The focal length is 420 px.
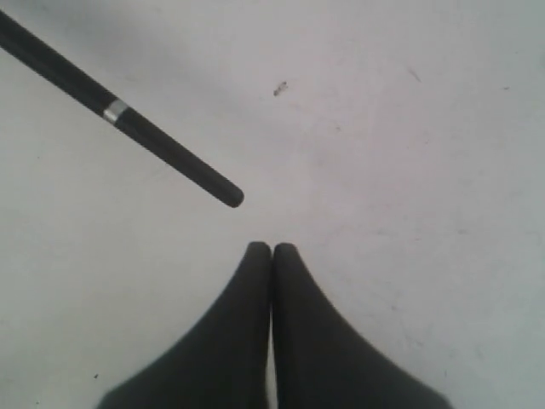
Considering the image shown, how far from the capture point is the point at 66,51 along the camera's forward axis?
0.186 m

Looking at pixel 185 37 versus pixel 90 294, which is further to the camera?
pixel 90 294

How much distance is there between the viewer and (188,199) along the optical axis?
0.205 meters

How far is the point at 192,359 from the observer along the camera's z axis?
0.230 ft

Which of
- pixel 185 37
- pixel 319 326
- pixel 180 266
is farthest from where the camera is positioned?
pixel 180 266

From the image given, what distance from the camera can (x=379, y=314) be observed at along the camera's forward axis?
224 mm

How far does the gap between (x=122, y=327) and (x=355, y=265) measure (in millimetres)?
127

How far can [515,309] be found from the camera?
8.81 inches

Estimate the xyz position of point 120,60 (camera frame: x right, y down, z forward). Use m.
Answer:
(-0.067, -0.055, 0.187)

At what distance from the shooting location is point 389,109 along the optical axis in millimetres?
195

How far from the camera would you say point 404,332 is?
0.227 m

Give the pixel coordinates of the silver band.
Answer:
(116,111)

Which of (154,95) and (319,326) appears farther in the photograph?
(154,95)

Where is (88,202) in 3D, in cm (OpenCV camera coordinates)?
(-8.9, 0.8, 20.4)

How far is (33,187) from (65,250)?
1.37 inches

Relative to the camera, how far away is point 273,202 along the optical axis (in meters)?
0.206

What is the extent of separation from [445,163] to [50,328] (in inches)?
8.59

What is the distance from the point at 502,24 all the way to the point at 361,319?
15.6 cm
